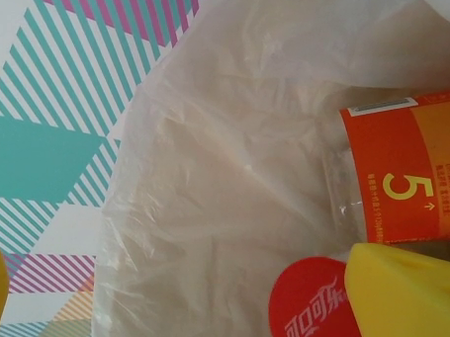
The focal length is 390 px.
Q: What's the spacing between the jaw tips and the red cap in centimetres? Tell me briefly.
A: Straight-line range from the fingertips to the red cap: 4.0 cm.
